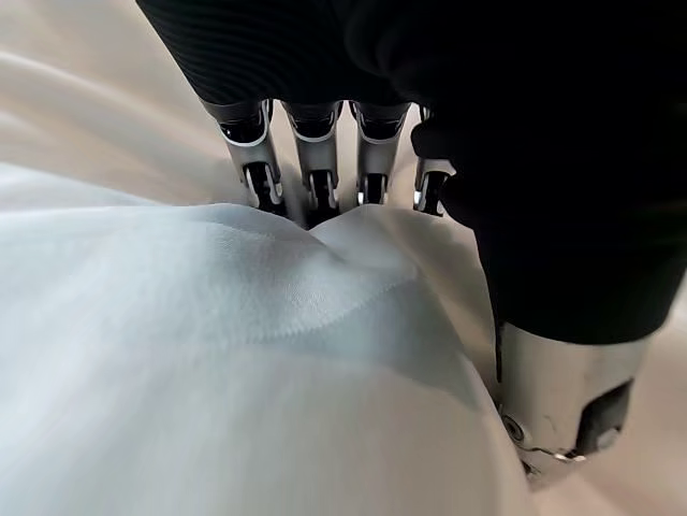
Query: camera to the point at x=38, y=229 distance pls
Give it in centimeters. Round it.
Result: 13 centimeters
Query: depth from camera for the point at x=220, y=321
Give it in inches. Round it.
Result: 4 inches
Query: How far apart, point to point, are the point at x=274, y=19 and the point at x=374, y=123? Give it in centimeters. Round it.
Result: 5 centimeters
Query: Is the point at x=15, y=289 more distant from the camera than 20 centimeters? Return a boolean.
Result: false
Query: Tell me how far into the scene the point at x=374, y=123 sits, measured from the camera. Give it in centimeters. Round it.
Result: 13 centimeters
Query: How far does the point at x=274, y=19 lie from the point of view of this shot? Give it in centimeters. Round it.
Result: 8 centimeters
